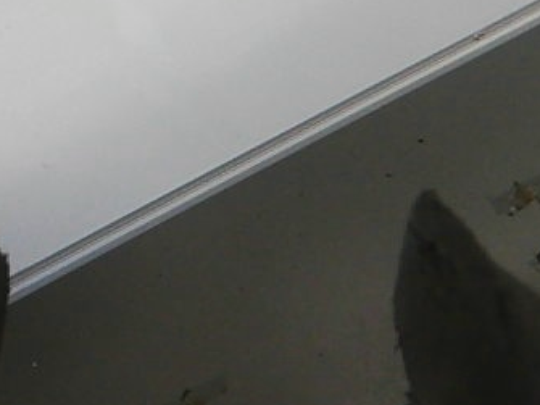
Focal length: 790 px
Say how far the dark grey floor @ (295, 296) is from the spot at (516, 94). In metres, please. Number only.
0.425

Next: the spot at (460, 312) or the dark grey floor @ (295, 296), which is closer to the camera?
spot at (460, 312)

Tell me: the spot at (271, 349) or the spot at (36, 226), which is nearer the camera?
spot at (36, 226)

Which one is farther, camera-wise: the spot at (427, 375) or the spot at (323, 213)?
spot at (323, 213)

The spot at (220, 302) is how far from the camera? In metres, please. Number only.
1.118

